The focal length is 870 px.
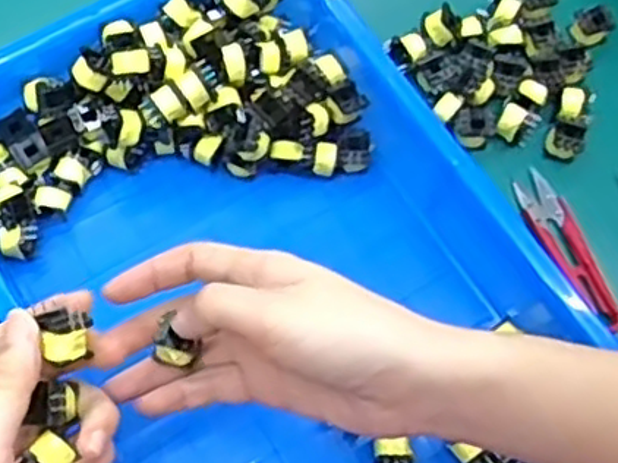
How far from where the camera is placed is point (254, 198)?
0.498 meters

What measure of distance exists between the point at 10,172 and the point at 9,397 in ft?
0.651

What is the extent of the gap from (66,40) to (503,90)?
9.91 inches

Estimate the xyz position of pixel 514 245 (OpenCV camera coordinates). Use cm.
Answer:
(10.0, 0.7, 44.2)

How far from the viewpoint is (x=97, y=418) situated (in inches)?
13.03

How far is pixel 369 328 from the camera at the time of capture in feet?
1.100

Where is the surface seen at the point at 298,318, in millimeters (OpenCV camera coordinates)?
(-4, 33, 330)

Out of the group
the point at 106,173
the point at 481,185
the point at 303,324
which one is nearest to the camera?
the point at 303,324

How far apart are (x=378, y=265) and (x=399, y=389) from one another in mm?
171

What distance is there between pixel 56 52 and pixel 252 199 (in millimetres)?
136

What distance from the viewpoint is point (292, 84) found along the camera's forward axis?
1.598 ft

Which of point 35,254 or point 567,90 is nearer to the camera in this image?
point 35,254

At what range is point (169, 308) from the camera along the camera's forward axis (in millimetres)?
383

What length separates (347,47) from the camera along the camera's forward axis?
19.23 inches

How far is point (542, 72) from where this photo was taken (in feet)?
1.755

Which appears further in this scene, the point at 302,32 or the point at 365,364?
the point at 302,32

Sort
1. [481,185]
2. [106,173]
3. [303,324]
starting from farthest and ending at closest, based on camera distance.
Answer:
1. [106,173]
2. [481,185]
3. [303,324]

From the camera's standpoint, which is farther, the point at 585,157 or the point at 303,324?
the point at 585,157

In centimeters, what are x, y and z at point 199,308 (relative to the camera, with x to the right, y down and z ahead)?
(-4.5, 3.1, 35.3)

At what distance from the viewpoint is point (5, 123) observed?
482 mm

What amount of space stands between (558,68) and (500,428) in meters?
0.264

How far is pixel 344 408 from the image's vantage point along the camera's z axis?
1.170 feet

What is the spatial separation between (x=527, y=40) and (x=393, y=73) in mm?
117
